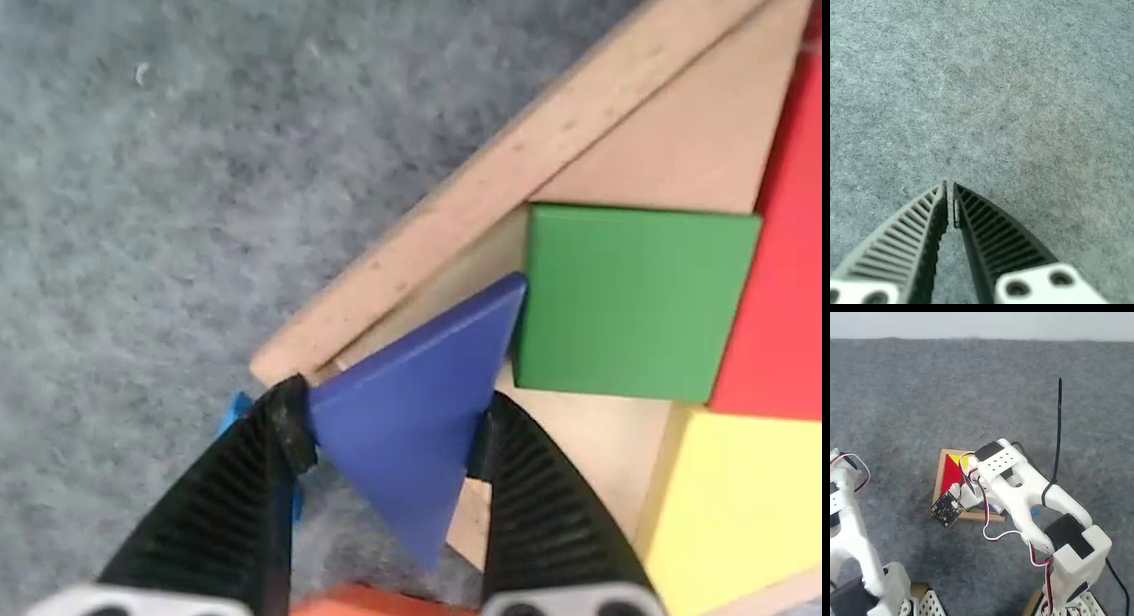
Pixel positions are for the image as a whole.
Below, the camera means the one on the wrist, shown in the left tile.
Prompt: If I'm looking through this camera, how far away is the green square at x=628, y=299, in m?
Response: 0.108

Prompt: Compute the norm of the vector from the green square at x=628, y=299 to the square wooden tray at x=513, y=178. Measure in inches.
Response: 1.2

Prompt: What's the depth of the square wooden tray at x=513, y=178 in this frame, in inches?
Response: 4.0

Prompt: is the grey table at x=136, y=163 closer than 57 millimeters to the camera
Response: No.

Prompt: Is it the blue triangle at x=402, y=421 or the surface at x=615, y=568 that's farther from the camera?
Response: blue triangle at x=402, y=421

